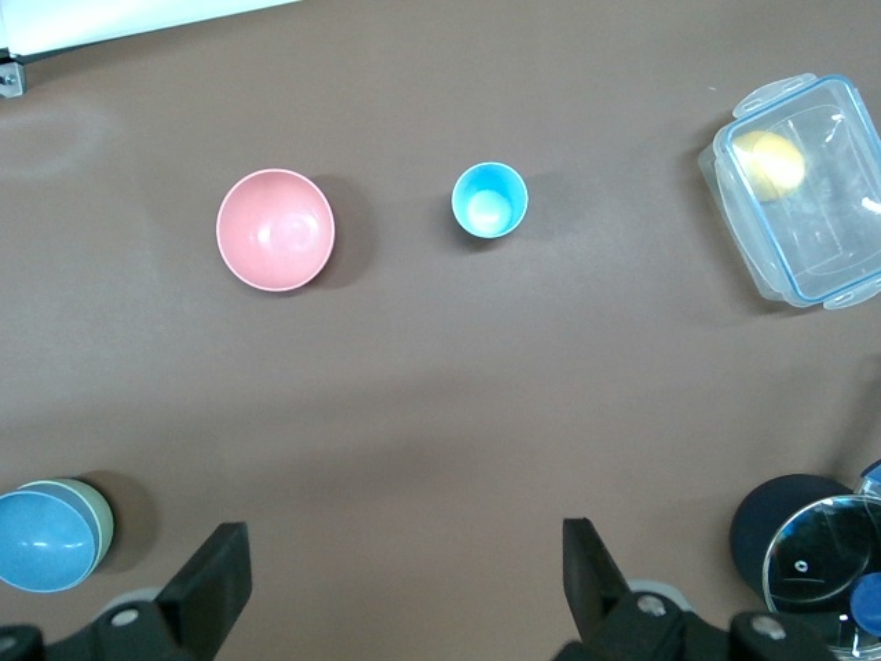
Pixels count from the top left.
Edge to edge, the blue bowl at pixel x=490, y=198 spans 8.1 centimeters.
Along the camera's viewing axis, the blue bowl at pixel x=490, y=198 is 59.7 centimeters out.
